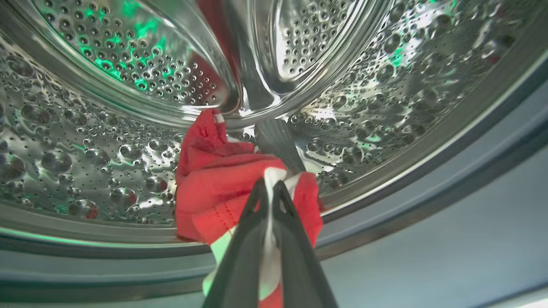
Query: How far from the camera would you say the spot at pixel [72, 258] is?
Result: About 11.0 centimetres.
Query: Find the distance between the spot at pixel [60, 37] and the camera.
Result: About 23.2 centimetres.
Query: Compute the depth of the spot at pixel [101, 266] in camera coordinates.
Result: About 11.4 centimetres.
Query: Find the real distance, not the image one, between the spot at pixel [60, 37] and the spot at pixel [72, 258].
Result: About 26.9 centimetres.
